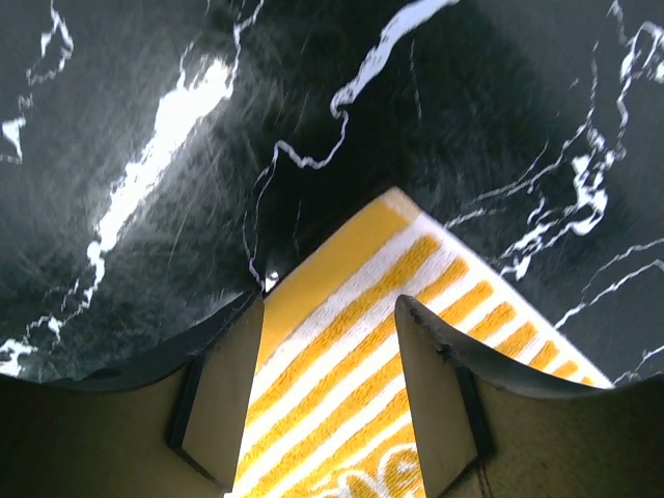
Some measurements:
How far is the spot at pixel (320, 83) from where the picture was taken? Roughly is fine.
The spot at pixel (320, 83) sits about 13 cm away.
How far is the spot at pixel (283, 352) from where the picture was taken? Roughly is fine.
The spot at pixel (283, 352) sits about 17 cm away.
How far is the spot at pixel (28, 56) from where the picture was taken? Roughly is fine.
The spot at pixel (28, 56) sits about 12 cm away.
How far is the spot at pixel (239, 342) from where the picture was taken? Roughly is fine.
The spot at pixel (239, 342) sits about 12 cm away.
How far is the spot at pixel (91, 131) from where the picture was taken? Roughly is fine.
The spot at pixel (91, 131) sits about 13 cm away.
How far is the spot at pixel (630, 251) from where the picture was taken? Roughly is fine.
The spot at pixel (630, 251) sits about 16 cm away.
